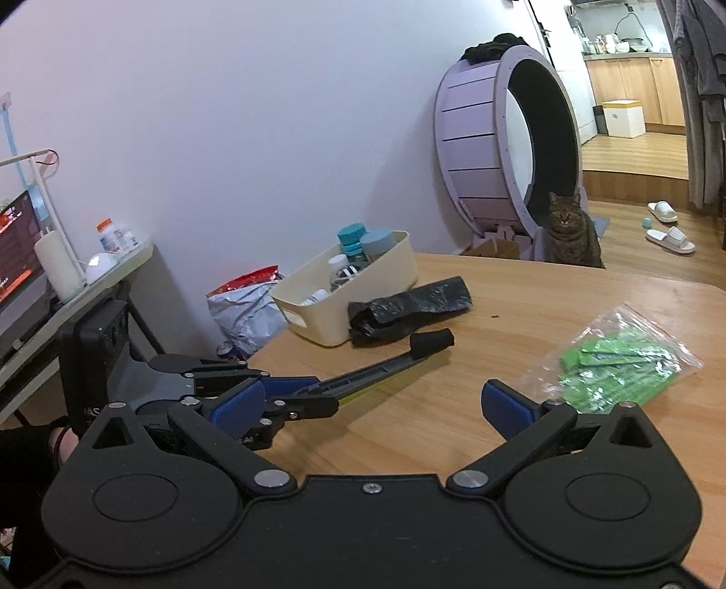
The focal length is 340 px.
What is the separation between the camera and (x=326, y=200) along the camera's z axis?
1065 millimetres

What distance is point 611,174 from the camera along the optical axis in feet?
5.041

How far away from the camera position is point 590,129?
229.1 centimetres

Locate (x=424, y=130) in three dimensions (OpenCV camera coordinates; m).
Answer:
(0.211, -0.684, 1.232)

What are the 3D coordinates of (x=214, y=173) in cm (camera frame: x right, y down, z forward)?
(-44.5, -36.0, 83.8)

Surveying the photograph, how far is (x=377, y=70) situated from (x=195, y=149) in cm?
71.8

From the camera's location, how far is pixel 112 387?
0.167 metres

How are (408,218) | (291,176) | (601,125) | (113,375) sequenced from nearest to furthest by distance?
(113,375)
(291,176)
(408,218)
(601,125)

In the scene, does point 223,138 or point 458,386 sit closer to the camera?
point 458,386

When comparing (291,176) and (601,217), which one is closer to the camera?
(291,176)

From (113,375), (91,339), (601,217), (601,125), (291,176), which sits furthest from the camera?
(601,125)

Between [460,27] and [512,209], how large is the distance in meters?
1.037

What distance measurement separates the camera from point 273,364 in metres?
0.445

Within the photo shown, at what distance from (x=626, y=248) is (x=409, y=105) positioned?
1120mm

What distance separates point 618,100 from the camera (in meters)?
2.098

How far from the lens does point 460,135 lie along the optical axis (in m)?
1.043

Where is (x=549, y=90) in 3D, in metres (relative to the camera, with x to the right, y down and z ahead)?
(0.817, -0.968, 1.182)

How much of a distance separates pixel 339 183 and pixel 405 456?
3.216 ft

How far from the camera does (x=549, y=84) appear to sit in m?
1.140

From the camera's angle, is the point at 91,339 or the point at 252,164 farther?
the point at 252,164

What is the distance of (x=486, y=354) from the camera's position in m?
0.324

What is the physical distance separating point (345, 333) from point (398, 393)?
0.410 ft

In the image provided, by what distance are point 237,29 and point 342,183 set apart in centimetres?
65.1
